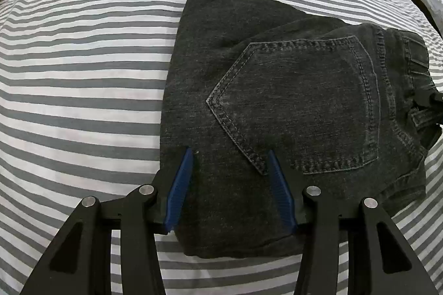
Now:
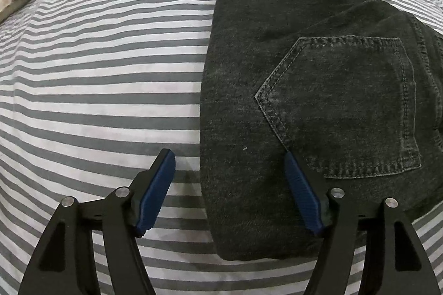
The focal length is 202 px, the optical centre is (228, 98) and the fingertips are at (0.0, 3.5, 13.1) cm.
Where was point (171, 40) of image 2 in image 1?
[143, 46]
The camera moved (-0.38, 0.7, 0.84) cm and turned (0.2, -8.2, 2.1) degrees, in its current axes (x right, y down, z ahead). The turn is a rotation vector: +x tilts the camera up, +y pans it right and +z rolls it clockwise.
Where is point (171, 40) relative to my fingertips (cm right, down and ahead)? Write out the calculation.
Same point in image 1: (143, 46)
Lens distortion: too large to triangulate
Depth ~ 15.9 cm
Right of the camera ~ -4.8 cm
Down from the camera ~ -4.8 cm
Offset = (right, down, depth) - fingertips = (-4.8, -4.8, 15.9) - (0.0, 3.5, 13.1) = (-4.8, -8.3, 2.8) cm
Between the fingers? no
